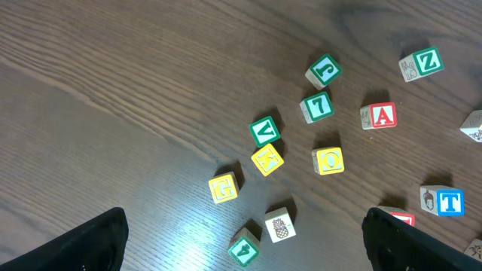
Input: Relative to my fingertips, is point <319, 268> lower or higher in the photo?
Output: lower
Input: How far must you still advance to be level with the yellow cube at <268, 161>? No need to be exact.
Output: about 7 inches
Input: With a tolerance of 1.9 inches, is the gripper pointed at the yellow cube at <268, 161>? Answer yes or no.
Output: no
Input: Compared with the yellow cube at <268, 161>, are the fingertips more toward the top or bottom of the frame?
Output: bottom
